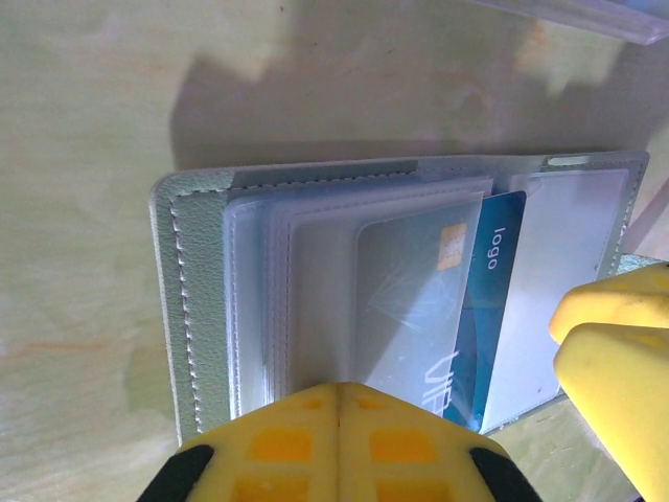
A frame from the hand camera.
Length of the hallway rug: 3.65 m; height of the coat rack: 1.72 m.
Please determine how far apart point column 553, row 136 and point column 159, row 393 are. Roughly 125 millimetres
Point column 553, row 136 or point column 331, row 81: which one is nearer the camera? Point column 331, row 81
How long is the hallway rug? 3.65 m
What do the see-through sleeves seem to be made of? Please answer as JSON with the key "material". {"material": "clear plastic"}
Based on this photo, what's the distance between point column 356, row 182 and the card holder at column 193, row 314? Roughly 41 millimetres
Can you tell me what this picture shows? A grey-green card holder with clear plastic sleeves and a blue card lies open on a pale, mottled surface, with yellow gripper fingers at the edge of the view.
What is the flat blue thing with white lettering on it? A plastic card
